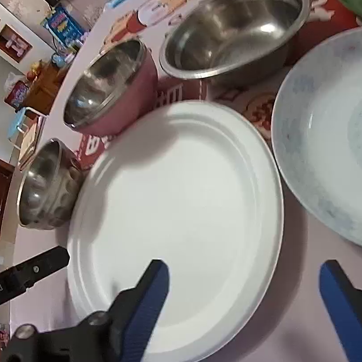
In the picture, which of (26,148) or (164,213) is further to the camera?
(26,148)

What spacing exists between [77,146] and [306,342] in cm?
38.0

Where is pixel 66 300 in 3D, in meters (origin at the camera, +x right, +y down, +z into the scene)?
(-0.142, 0.134, 0.278)

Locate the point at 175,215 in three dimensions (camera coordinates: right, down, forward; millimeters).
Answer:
(-6, 29, 228)

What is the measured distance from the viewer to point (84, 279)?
0.822 ft

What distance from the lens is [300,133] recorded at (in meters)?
0.172

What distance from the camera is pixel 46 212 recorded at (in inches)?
10.64

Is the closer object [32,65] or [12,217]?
[32,65]

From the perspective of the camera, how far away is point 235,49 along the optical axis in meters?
0.266

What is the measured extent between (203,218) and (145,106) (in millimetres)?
143

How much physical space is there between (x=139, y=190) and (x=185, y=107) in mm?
90

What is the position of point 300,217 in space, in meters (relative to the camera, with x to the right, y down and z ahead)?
(0.078, 0.024, 0.165)

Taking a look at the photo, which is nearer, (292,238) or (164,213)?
(292,238)

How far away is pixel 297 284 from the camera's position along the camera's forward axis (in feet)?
0.488

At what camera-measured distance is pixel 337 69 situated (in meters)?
0.173

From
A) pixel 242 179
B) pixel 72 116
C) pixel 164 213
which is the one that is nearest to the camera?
pixel 242 179

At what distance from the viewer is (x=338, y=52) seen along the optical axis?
170mm

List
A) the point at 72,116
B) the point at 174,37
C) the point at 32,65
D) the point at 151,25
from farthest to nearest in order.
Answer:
1. the point at 32,65
2. the point at 151,25
3. the point at 72,116
4. the point at 174,37

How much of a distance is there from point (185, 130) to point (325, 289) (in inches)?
7.62

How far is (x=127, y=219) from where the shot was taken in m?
0.261

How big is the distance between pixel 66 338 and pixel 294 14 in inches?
11.20

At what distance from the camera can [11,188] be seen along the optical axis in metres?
2.907

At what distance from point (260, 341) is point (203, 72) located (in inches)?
7.82
